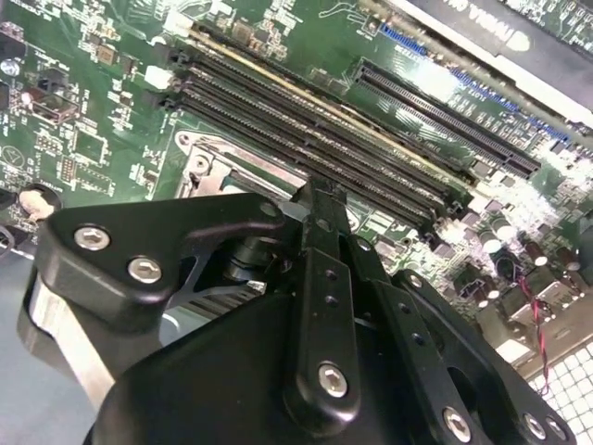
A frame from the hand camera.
<question>The surface at (112, 195) is how far from the camera (cm)? Leave out the unit.</question>
<answer>20.6</answer>
<question>How far apart are the surface at (242, 248) and the surface at (560, 108) in real space, point to point (cm)? Leave out the unit.</question>
<answer>8.8</answer>
<question>Guess how far the surface at (323, 184) is from the lens. In cm, please. Leave out the unit.</question>
<answer>15.2</answer>
<question>What's the depth of the surface at (259, 241) in this frame (cm)? Leave out the unit.</question>
<answer>10.5</answer>
<question>Give the depth of the surface at (560, 108) relative to the camera. In cm, please. Leave out the unit.</question>
<answer>8.8</answer>
<question>distance camera the surface at (410, 318)
In cm, please. Leave out the unit.</question>
<answer>8.9</answer>
<question>How far is the surface at (323, 184) from the surface at (112, 195) (cm)? Leave out the unit.</question>
<answer>12.7</answer>
<question>Give me the range from the camera to the surface at (242, 248). In cm, please. Leave out the unit.</question>
<answer>10.5</answer>
